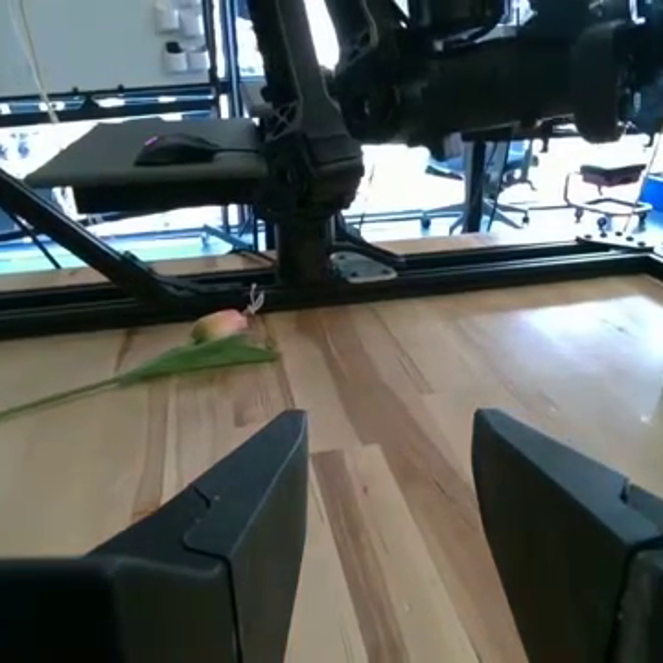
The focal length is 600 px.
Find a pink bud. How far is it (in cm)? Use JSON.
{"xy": [227, 323], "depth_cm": 47.4}
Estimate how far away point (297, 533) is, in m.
0.090
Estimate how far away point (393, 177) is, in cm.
334.0
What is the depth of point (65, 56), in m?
2.512
